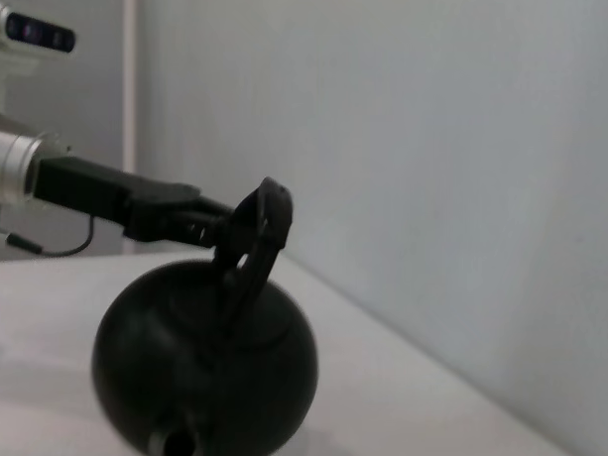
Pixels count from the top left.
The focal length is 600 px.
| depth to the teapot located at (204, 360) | 0.305 m |
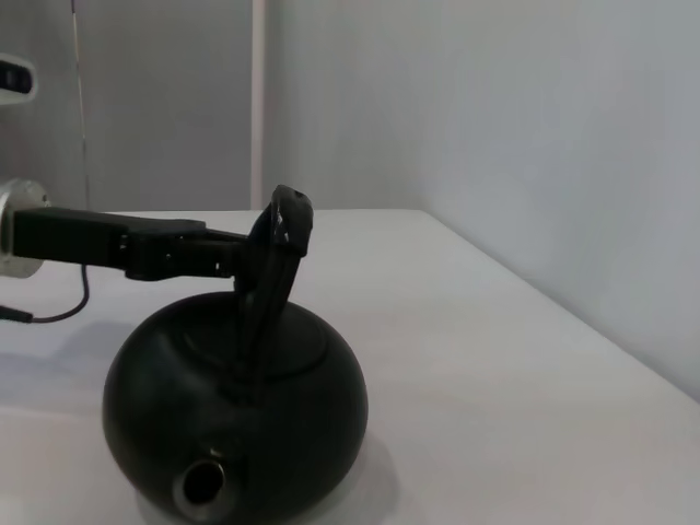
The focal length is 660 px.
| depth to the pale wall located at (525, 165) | 0.639 m |
